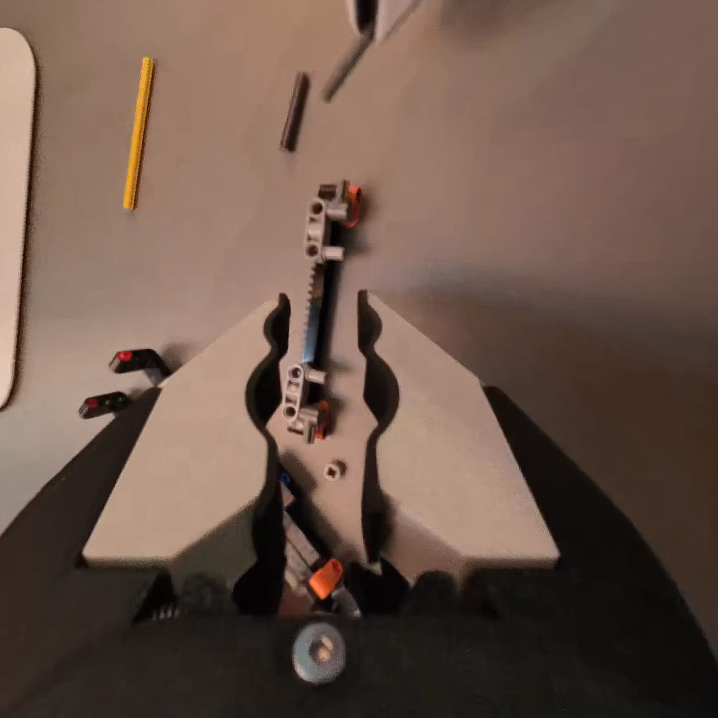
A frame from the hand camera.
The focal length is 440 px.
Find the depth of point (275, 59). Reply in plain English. Its depth is about 7 inches.
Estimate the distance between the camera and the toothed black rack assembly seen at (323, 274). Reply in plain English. About 7 inches.
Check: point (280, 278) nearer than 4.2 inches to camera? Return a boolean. false
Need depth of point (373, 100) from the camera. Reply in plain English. That's 7 inches.
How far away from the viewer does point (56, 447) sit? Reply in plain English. Its depth is about 10 inches.
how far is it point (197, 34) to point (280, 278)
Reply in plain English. Straight line: 5 inches.
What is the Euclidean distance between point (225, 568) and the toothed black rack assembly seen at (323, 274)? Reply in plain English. About 5 inches.
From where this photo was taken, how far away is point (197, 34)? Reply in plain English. Its depth is about 8 inches.
